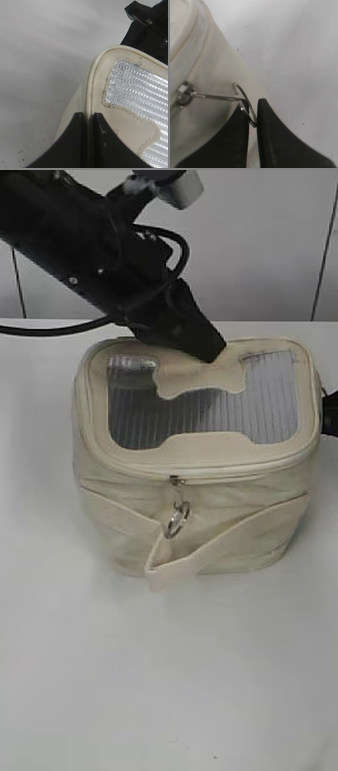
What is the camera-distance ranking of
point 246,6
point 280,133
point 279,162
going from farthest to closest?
point 246,6 → point 280,133 → point 279,162

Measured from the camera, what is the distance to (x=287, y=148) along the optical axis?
0.07 metres

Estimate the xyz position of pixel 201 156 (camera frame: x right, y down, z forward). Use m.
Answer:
(-0.019, 0.026, 0.062)

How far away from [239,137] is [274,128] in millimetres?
17

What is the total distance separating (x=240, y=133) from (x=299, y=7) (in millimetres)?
214

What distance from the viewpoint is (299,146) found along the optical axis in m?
0.07

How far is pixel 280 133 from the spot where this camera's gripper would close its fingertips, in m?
0.04

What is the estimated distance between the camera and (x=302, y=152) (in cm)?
6.4

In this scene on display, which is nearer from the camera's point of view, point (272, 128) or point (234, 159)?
point (234, 159)

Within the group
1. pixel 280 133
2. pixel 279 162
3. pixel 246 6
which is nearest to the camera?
pixel 279 162

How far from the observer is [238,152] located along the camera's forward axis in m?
0.07

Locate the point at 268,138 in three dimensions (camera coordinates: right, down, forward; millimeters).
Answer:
(6, 23, 75)

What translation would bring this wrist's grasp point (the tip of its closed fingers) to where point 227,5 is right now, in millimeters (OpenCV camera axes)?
(-42, -148, 155)

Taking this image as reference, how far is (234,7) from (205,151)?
0.26 metres

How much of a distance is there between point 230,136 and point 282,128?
0.98 inches

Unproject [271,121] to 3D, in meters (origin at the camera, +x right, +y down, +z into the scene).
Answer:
(0.009, 0.019, 0.088)

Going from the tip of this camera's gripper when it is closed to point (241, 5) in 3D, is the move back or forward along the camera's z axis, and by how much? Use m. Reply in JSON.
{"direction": "forward", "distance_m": 0.147}

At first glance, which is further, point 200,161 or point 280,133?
point 280,133

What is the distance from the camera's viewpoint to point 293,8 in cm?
23.9

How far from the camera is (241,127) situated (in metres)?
0.09

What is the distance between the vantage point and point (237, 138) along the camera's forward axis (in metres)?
0.07

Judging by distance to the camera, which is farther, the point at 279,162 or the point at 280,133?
the point at 280,133

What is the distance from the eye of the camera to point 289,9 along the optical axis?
0.790 feet

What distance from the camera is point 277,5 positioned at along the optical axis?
24.9 cm

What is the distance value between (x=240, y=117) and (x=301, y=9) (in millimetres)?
200
